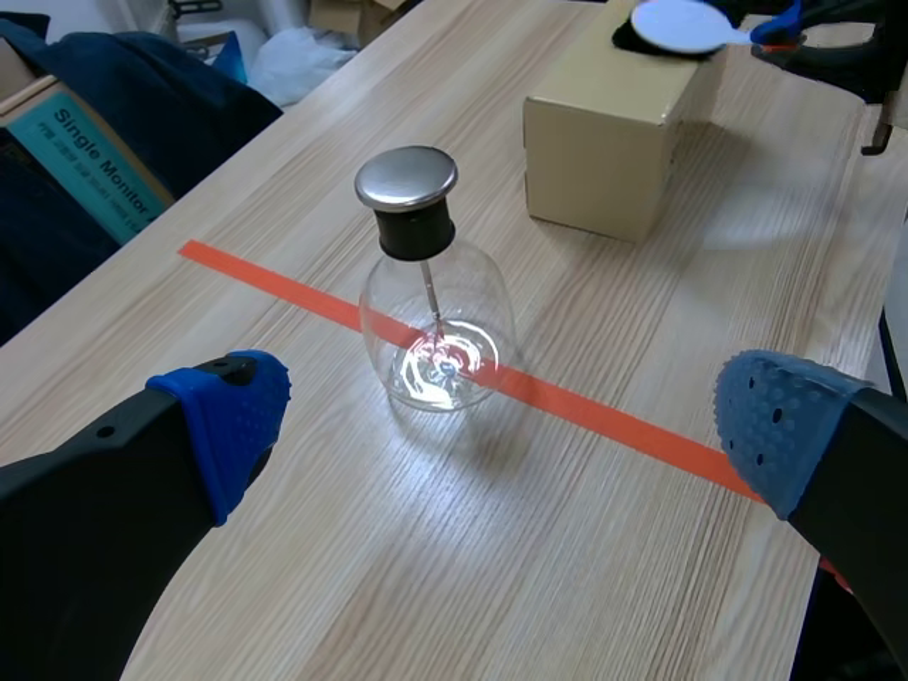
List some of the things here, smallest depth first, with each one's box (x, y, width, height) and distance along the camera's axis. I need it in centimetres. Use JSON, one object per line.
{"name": "clear glass bottle", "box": [355, 146, 160, 265], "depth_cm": 30.5}
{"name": "beige cardboard box", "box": [524, 0, 200, 241], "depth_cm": 36.7}
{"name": "brown cardboard box", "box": [0, 40, 173, 204], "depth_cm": 51.5}
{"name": "dark blue cloth", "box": [0, 20, 281, 323], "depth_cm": 59.3}
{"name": "white plastic bag", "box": [248, 27, 107, 79], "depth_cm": 218.7}

